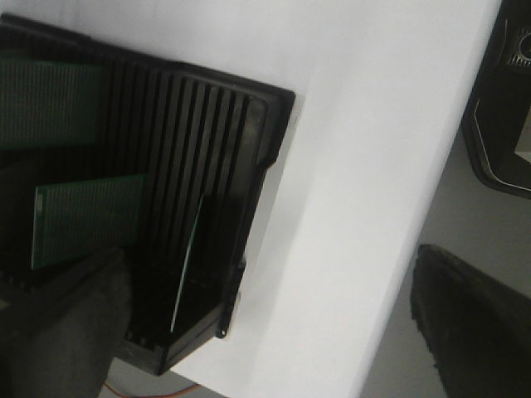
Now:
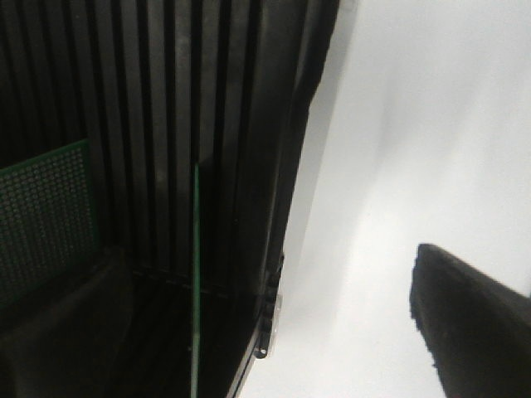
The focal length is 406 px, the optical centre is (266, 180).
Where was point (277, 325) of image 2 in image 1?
[235, 315]
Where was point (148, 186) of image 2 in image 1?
[173, 204]
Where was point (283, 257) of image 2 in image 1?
[245, 263]
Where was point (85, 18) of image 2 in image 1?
[163, 115]
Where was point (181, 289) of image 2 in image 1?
[178, 277]
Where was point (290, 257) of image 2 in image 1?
[250, 265]
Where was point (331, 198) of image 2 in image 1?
[276, 228]
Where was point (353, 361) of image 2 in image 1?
[281, 347]
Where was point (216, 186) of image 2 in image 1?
[211, 209]
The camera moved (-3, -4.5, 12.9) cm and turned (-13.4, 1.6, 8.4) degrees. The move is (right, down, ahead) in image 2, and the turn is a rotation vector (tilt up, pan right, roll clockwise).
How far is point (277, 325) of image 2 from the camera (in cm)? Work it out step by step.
In image 1: (235, 315)
Lens distortion: small
Without the rotation = (235, 315) rotated by (13.4, -1.6, -8.4) degrees = (238, 220)
Shift in y = 220 − 325 = -105 px
Pixels from centre = 220 − 180 = 40 px
Depth = (focal length × move down − pixels from centre × move ahead) ÷ shift = (406 × (-4.5) − 40 × 12.9) ÷ (-105) = (-1827 − 516) ÷ (-105) = -2343 ÷ (-105) = 22.3 cm
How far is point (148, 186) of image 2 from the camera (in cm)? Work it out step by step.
In image 1: (173, 204)
Lens distortion: small
Without the rotation = (173, 204) rotated by (13.4, -1.6, -8.4) degrees = (158, 123)
Shift in y = 123 − 186 = -63 px
Pixels from centre = 123 − 180 = -57 px
Depth = (focal length × move down − pixels from centre × move ahead) ÷ shift = (406 × (-4.5) − (-57) × 12.9) ÷ (-63) = (-1827 − (-735.3)) ÷ (-63) = -1091.7 ÷ (-63) = 17.3 cm
